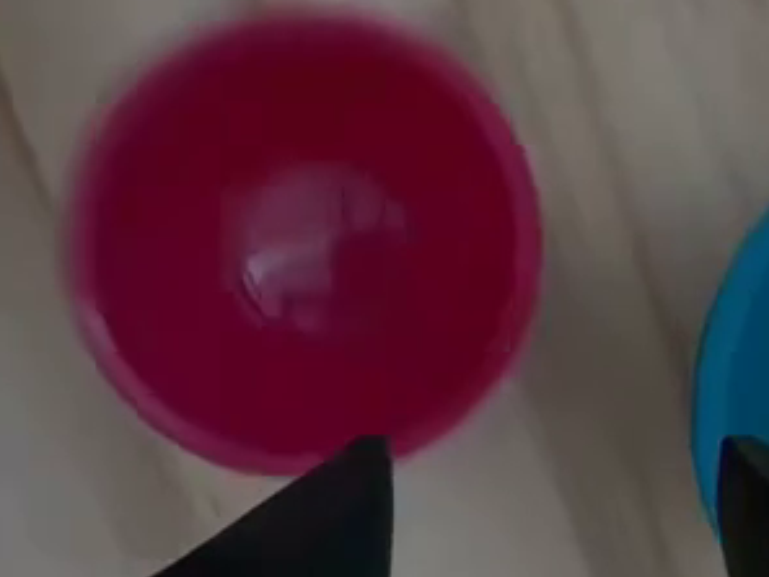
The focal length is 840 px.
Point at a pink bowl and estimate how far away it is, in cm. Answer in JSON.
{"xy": [304, 241], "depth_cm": 25.2}
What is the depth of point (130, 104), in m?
0.206
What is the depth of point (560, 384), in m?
0.267
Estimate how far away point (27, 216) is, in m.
0.252
